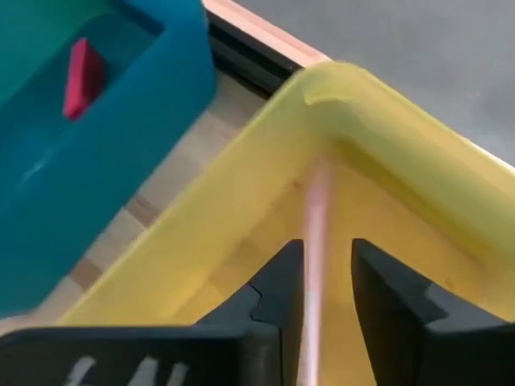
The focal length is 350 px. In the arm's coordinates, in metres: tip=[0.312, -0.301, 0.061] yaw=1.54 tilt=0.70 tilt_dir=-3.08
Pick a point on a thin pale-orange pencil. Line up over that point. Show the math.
Thin pale-orange pencil: at (317, 247)
Where the gripper would land: (330, 276)
Error right in the picture ≈ -0.006 m
Error up in the picture ≈ 0.015 m
Picture right, in the arm's axes = (cos(yaw), sin(yaw)) = (cos(1.54), sin(1.54)) = (0.031, 1.000)
Picture up, in the arm's axes = (-sin(yaw), cos(yaw)) = (-1.000, 0.031)
Move = error right * picture right + error up * picture up = -0.006 * (0.031, 1.000) + 0.015 * (-1.000, 0.031) = (-0.015, -0.006) m
Target = tip + move = (0.312, -0.301) + (-0.015, -0.006) = (0.297, -0.307) m
Length of the move = sqrt((-0.015)^2 + (-0.006)^2) = 0.016 m
Lined up already (within 0.02 m)? 0.016 < 0.02, so yes
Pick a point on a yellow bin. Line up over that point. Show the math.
Yellow bin: at (453, 183)
Where the gripper would land: (330, 276)
Error right in the picture ≈ 0.050 m
Error up in the picture ≈ 0.031 m
Picture right, in the arm's axes = (cos(yaw), sin(yaw)) = (cos(1.54), sin(1.54)) = (0.031, 1.000)
Picture up, in the arm's axes = (-sin(yaw), cos(yaw)) = (-1.000, 0.031)
Move = error right * picture right + error up * picture up = 0.050 * (0.031, 1.000) + 0.031 * (-1.000, 0.031) = (-0.029, 0.051) m
Target = tip + move = (0.312, -0.301) + (-0.029, 0.051) = (0.283, -0.250) m
Length of the move = sqrt((-0.029)^2 + 0.051^2) = 0.059 m
Lined up already (within 0.02 m)? 0.059 >= 0.02, so no
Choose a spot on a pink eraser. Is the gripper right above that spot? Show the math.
Pink eraser: at (84, 74)
Where the gripper would land: (330, 276)
Error right in the picture ≈ -0.133 m
Error up in the picture ≈ 0.107 m
Picture right, in the arm's axes = (cos(yaw), sin(yaw)) = (cos(1.54), sin(1.54)) = (0.031, 1.000)
Picture up, in the arm's axes = (-sin(yaw), cos(yaw)) = (-1.000, 0.031)
Move = error right * picture right + error up * picture up = -0.133 * (0.031, 1.000) + 0.107 * (-1.000, 0.031) = (-0.111, -0.130) m
Target = tip + move = (0.312, -0.301) + (-0.111, -0.130) = (0.201, -0.431) m
Length of the move = sqrt((-0.111)^2 + (-0.130)^2) = 0.171 m
Lined up (within 0.02 m)? 0.171 >= 0.02, so no
